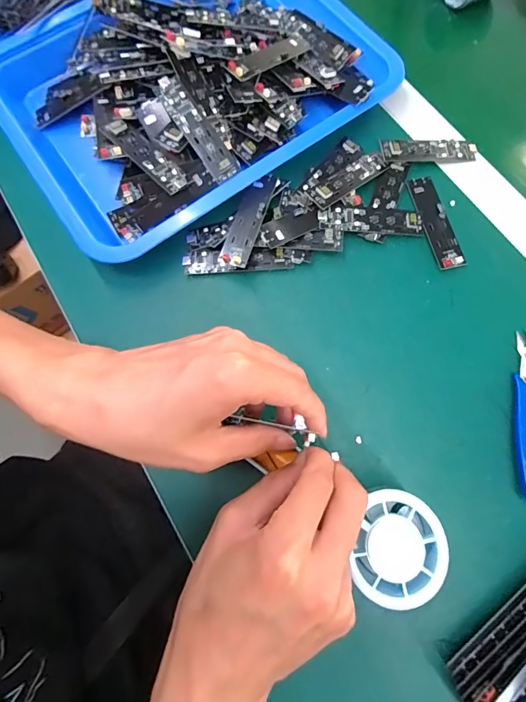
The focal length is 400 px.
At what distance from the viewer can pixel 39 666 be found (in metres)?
0.30

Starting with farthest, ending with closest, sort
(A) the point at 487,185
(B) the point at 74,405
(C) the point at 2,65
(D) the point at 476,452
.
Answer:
(C) the point at 2,65 → (A) the point at 487,185 → (D) the point at 476,452 → (B) the point at 74,405

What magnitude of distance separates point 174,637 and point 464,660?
17.8cm

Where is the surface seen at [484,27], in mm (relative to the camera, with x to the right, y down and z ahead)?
(264, -386, 396)

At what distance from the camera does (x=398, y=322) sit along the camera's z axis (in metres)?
0.32

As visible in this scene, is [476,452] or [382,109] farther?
[382,109]

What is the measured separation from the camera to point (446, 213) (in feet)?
1.05

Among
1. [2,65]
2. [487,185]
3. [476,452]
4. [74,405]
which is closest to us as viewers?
[74,405]

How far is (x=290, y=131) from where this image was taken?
329 mm

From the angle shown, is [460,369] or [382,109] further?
[382,109]

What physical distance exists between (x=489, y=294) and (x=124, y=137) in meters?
0.34

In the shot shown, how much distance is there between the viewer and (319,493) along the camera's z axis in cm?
21.6

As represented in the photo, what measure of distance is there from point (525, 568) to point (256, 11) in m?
0.55

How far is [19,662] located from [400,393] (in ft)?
0.97

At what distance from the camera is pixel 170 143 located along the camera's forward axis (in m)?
0.31

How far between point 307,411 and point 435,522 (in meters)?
0.10

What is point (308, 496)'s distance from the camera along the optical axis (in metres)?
0.21

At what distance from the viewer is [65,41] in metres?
0.37

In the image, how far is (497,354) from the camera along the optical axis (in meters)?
0.30

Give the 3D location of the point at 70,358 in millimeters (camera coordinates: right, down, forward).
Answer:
(-100, 0, 227)

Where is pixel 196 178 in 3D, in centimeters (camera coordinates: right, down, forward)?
(-5.3, -14.7, 32.1)

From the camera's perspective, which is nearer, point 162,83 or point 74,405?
point 74,405
